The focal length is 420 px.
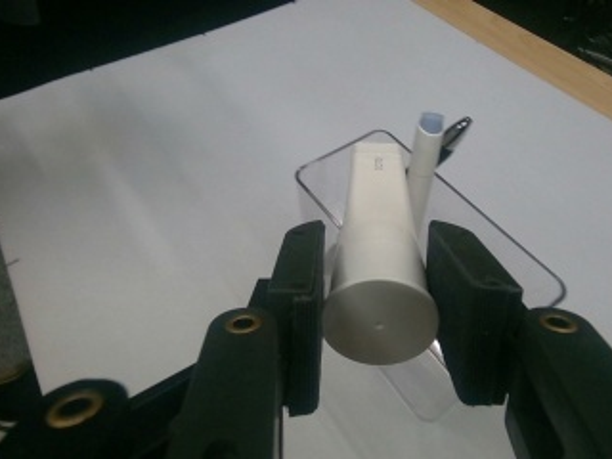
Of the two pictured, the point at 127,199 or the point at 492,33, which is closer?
the point at 127,199

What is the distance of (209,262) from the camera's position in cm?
30.7

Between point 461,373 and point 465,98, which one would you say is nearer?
point 461,373

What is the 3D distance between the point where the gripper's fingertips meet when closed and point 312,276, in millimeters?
38

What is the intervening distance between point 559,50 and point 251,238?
0.446m

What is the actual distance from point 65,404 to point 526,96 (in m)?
0.458

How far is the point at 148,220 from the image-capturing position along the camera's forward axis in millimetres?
332

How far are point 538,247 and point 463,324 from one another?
0.270 metres

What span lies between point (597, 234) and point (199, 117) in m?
0.357

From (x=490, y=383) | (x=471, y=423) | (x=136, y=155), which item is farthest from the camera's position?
(x=136, y=155)

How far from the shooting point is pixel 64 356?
10.68 inches

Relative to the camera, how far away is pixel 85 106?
418 millimetres

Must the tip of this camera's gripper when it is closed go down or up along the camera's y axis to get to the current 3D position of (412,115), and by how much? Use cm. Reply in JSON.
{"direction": "up", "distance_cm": 11.6}

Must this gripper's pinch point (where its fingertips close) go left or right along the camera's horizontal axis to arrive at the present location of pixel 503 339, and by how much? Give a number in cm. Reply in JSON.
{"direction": "right", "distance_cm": 1.9}

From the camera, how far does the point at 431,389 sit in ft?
0.803

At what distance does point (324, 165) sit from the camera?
22.4 cm

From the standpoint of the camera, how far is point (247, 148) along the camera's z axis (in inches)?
14.81

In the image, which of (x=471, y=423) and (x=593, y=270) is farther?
(x=593, y=270)

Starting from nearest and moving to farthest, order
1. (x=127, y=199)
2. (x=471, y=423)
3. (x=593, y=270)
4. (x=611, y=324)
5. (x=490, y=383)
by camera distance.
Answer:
(x=490, y=383), (x=471, y=423), (x=611, y=324), (x=593, y=270), (x=127, y=199)

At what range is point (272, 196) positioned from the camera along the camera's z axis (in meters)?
0.342

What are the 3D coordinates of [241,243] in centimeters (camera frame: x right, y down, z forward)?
(-4.7, 1.1, 31.5)

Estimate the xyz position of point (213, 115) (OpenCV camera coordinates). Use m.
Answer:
(-0.088, -0.109, 0.404)

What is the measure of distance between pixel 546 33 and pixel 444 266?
71.31 inches

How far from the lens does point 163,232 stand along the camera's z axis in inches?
12.81

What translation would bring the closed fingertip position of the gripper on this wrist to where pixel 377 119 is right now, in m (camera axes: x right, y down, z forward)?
(0.053, -0.111, 0.281)

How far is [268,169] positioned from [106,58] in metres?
0.314

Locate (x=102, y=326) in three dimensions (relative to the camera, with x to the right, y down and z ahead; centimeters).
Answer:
(-13.4, 6.4, 28.2)
